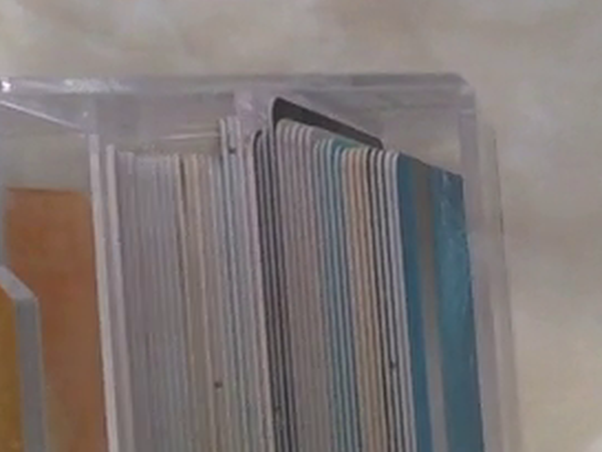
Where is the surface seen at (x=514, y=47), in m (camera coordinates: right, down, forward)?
(0.043, -0.036, 0.175)

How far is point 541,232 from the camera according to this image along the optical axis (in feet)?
0.570

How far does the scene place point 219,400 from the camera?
101 mm

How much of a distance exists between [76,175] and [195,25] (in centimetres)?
3.7

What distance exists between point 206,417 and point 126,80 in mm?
85

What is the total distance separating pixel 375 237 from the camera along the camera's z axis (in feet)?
0.341

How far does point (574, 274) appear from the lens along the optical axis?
17.4cm

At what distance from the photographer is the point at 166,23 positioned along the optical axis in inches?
6.63

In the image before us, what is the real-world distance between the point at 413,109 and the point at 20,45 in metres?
0.077

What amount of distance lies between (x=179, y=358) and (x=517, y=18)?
0.110 m

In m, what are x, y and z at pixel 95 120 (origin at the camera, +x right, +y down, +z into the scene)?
(-0.039, -0.020, 0.165)

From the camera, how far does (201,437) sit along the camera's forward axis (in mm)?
101

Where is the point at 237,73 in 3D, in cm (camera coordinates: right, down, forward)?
(-1.2, -3.0, 16.9)

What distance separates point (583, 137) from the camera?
176 mm

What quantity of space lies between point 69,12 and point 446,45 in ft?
0.243

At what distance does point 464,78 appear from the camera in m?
0.174

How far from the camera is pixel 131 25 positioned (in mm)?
168
